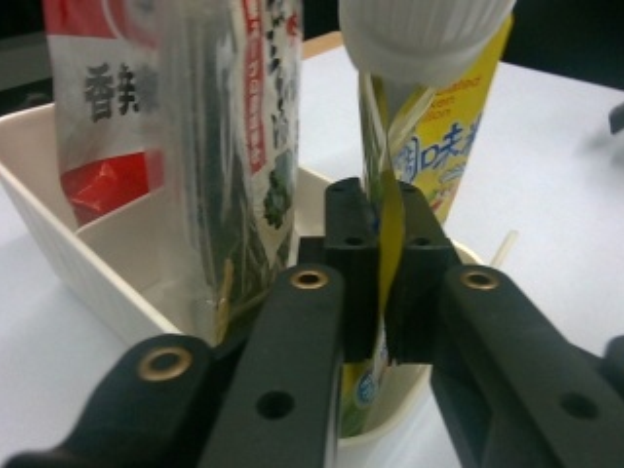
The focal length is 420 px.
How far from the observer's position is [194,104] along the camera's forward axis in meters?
0.109

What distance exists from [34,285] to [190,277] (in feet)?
0.588

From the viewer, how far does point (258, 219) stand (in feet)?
0.504

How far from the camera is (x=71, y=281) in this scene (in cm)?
23.3

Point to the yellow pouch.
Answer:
(435, 147)

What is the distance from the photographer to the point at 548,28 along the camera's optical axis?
1.973 feet

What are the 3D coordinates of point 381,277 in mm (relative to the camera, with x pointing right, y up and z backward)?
(15, -9, -89)

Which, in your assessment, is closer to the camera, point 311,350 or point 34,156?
point 311,350

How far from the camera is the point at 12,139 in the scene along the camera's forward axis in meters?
0.224

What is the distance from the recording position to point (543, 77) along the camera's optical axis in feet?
1.878

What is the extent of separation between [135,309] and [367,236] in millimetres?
102

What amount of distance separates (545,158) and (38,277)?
0.426 meters

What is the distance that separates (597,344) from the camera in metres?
0.232

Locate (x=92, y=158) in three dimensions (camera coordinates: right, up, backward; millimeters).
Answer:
(-111, 38, -221)

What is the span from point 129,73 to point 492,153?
0.322 metres

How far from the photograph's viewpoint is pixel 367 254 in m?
0.086

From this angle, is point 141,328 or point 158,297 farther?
point 158,297

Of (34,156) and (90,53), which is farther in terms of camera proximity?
(34,156)
